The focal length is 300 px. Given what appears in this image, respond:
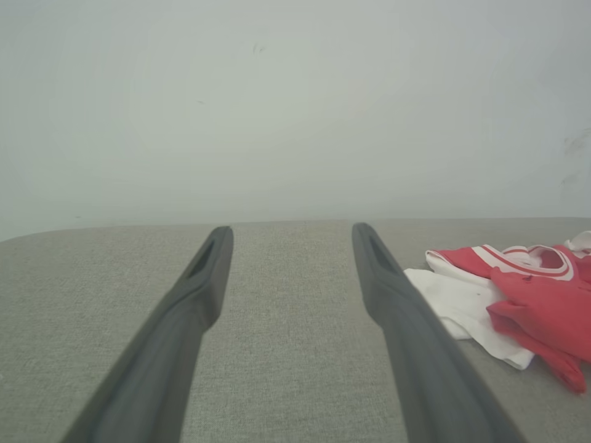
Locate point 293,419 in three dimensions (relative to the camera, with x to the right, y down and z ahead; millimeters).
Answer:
(-1, 133, 203)

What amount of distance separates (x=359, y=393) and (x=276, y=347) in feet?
0.240

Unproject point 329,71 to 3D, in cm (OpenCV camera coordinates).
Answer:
(6.2, -27.4, 53.7)

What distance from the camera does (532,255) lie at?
1.101ft

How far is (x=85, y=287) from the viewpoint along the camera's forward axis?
31.8cm

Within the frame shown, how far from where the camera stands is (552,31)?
54.5 cm

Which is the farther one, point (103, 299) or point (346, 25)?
point (346, 25)

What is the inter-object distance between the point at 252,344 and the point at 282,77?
457mm

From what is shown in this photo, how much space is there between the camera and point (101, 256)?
0.372 m

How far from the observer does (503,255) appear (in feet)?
1.060

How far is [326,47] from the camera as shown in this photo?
52.0 cm

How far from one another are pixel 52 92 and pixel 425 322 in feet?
2.196

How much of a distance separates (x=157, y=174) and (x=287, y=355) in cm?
47.4

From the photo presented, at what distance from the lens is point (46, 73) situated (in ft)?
1.614

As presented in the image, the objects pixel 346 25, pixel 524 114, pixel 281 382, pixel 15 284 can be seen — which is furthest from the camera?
pixel 524 114

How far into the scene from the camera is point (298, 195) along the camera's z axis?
636mm

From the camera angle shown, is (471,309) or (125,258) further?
(125,258)
